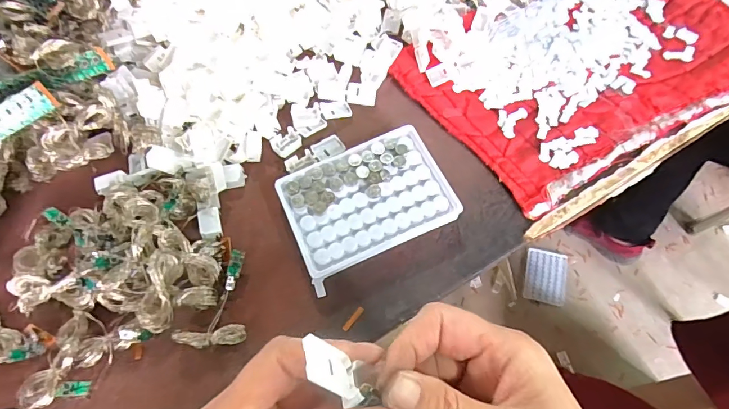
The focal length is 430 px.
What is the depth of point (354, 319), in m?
0.33
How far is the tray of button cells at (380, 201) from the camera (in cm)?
36.0
